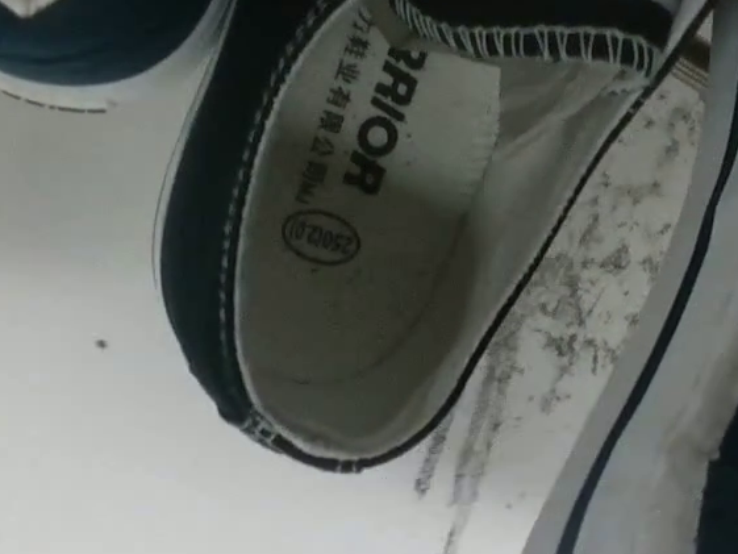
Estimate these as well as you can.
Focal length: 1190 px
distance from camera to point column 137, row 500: 14 in
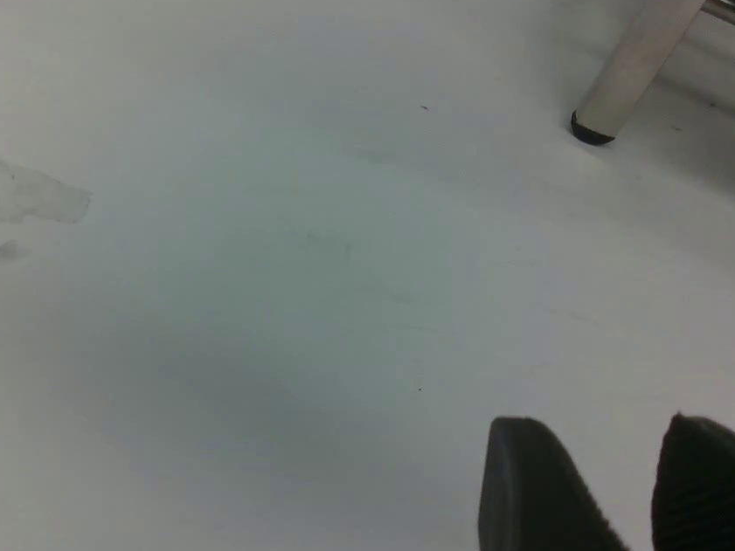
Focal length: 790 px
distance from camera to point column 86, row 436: 8 in
